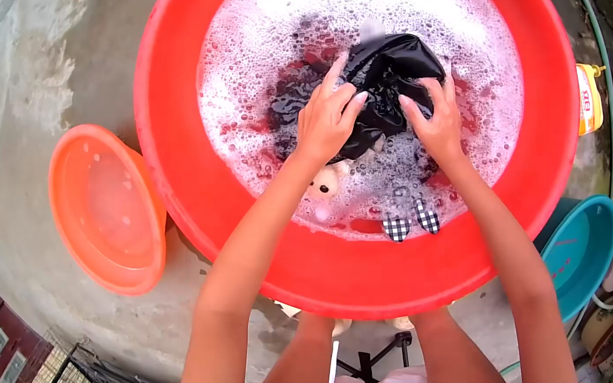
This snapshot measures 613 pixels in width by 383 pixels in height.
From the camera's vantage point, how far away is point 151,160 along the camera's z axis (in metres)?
0.290

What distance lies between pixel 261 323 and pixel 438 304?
449mm

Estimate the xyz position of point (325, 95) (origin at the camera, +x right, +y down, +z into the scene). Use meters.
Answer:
(0.023, -0.123, 0.330)

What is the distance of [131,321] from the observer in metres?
0.702

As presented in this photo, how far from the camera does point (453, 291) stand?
1.025ft

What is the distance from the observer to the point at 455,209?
1.295ft

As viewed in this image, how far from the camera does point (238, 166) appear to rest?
0.416 meters

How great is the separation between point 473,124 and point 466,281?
0.233 metres

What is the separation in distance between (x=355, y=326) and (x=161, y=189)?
0.503m

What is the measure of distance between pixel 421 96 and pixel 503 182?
19.3 cm

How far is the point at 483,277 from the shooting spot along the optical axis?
307 mm

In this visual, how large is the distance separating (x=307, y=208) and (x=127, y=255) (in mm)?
425

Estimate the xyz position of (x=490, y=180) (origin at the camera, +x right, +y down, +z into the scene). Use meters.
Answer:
(0.296, -0.022, 0.363)

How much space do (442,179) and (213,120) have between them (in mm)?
353

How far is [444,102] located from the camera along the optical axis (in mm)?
306

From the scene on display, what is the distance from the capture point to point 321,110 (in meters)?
0.329

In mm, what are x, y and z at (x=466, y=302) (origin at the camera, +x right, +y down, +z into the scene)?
(396, 272, 542)

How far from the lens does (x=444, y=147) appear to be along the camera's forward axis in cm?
32.5
